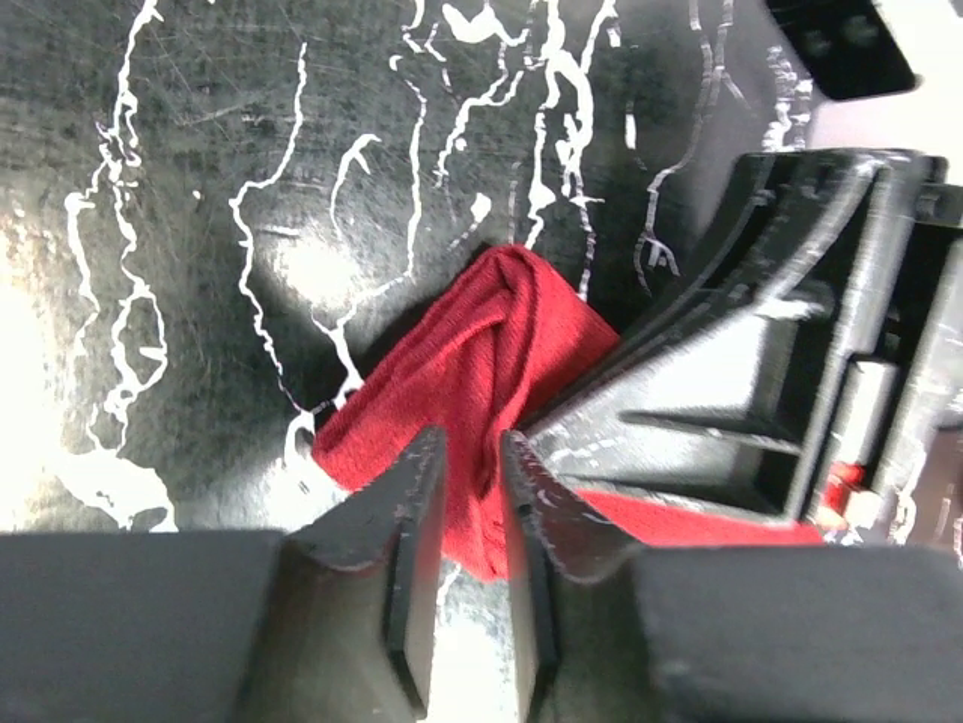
The distance separating the red napkin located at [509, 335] from the fingertips is 32 mm.
